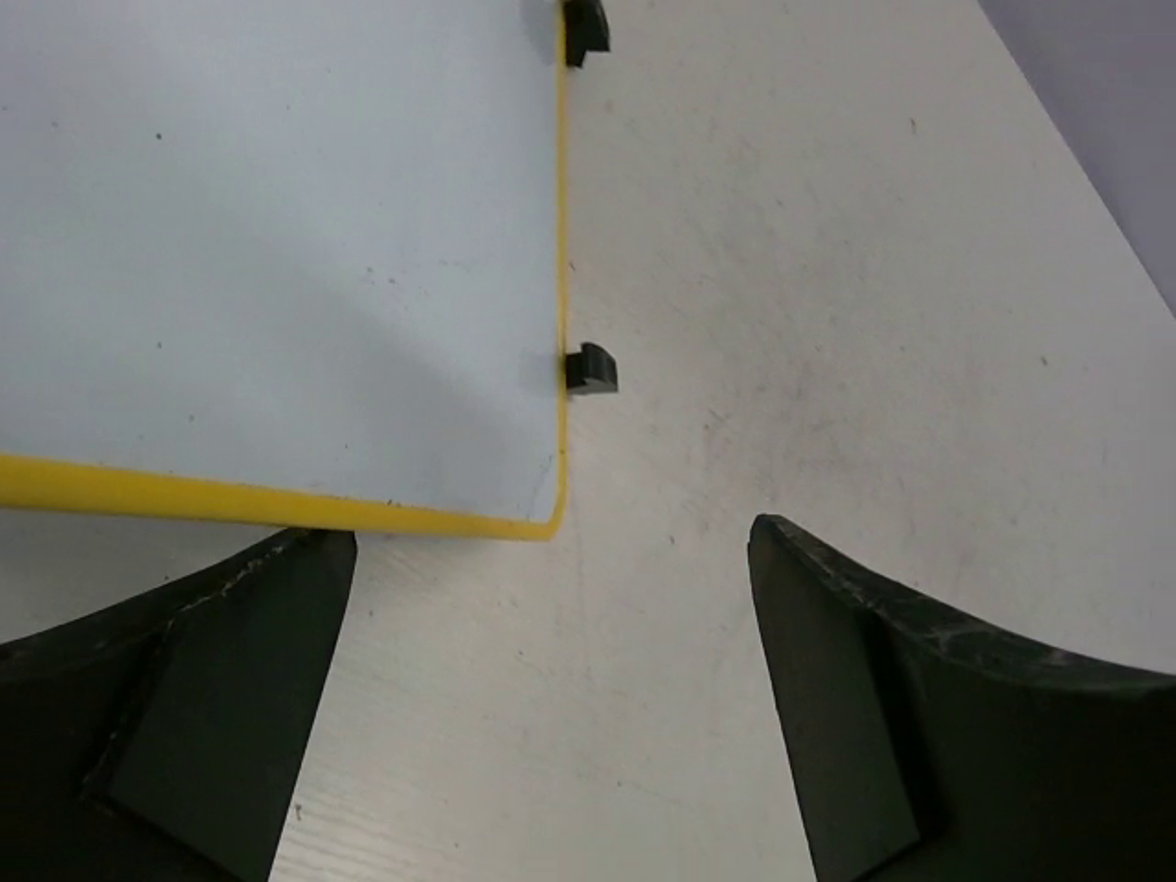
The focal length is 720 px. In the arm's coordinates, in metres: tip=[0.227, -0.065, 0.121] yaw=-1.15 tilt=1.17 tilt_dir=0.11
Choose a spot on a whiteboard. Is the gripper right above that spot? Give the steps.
Whiteboard: pixel (283, 243)
Where the gripper would land: (457, 537)
Gap right in the image ≈ -0.056 m
Gap up in the image ≈ 0.047 m
Image right, in the arm's axes = (cos(yaw), sin(yaw)) = (cos(-1.15), sin(-1.15)) = (0.408, -0.913)
Image up, in the arm's axes = (-sin(yaw), cos(yaw)) = (0.913, 0.408)
Move = gap right × image right + gap up × image up = -0.056 × (0.408, -0.913) + 0.047 × (0.913, 0.408) = (0.020, 0.070) m
Goal = tip + move = (0.227, -0.065) + (0.020, 0.070) = (0.247, 0.005) m
Distance to move = √(0.020² + 0.070²) = 0.073 m
Lined up (within 0.02 m)? 0.073 ≥ 0.02, so no
